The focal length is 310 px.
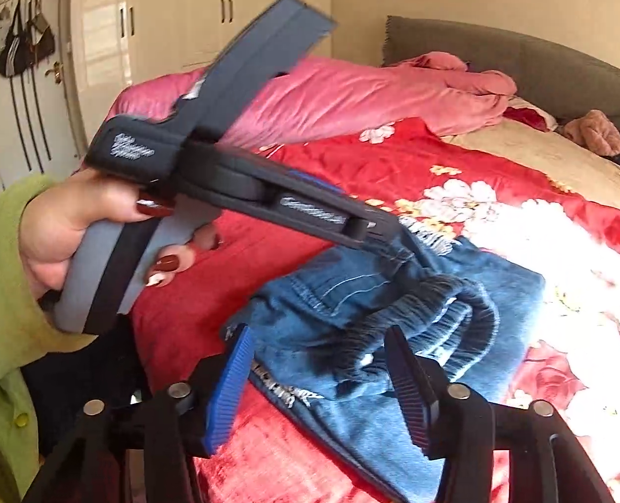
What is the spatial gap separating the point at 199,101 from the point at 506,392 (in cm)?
24.9

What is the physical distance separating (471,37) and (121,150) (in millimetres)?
2315

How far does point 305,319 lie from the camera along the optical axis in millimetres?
201

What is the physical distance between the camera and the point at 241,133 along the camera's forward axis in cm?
58.4

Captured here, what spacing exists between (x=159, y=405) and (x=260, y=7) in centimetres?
268.9

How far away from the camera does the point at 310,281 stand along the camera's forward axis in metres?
0.218

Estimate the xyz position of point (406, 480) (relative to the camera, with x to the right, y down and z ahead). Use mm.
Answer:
(55, 133, 133)

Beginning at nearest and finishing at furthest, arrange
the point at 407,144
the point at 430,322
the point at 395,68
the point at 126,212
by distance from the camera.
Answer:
1. the point at 126,212
2. the point at 430,322
3. the point at 407,144
4. the point at 395,68

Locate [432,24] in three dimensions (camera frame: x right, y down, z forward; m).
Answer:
(0.883, -1.678, 1.637)

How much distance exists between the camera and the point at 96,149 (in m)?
0.086

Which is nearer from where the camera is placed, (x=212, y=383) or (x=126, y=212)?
(x=212, y=383)

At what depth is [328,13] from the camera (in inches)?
88.47

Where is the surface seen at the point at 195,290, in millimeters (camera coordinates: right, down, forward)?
(-114, 39, 285)

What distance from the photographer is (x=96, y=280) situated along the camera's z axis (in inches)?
5.09

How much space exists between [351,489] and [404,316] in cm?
11.6

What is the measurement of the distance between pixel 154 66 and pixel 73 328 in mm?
2210

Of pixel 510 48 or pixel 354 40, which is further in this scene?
pixel 354 40

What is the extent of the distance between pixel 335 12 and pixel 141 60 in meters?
1.842

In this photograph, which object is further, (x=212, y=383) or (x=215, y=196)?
(x=215, y=196)

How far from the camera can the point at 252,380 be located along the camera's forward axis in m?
0.207

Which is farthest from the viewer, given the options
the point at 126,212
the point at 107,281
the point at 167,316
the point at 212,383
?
the point at 167,316

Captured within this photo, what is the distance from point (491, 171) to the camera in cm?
46.5

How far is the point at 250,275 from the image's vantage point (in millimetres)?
294
